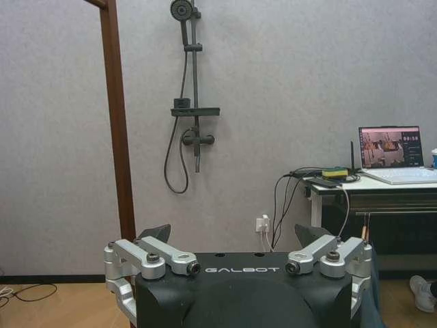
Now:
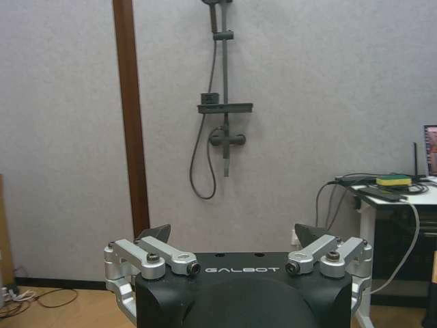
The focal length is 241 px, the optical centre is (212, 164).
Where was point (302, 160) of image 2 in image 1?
[263, 158]
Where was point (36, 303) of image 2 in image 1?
[15, 298]
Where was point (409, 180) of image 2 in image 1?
[346, 171]
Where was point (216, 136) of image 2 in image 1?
[188, 136]
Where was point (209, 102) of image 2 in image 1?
[182, 106]
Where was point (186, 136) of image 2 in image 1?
[160, 136]
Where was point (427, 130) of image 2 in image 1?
[361, 131]
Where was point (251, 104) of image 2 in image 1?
[218, 109]
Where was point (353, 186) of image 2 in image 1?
[303, 178]
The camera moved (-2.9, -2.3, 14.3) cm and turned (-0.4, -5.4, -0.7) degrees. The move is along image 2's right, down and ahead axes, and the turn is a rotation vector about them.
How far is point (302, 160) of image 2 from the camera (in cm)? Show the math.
Match in image 1: (263, 158)
Lens distortion: small
Corrected for the turn = (263, 158) rotated by (0.4, 5.4, 0.7) degrees = (287, 157)
Shift in x = 287 - 302 = -15 px
Pixels from centre = 287 - 212 = 75 px
Depth = (focal length * move right - pixels from centre * move ahead) / shift = (241 * (-2.9) - 75 * 14.3) / (-15) = (-698.9 - 1072.5) / (-15) = -1771.4 / (-15) = 118.1 cm
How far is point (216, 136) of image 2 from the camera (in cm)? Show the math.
Match in image 1: (188, 136)
Lens distortion: small
Corrected for the turn = (188, 136) rotated by (0.4, 5.4, 0.7) degrees = (211, 134)
Shift in x = 211 - 216 = -5 px, too small to triangulate
Depth ≈ 118.1 cm
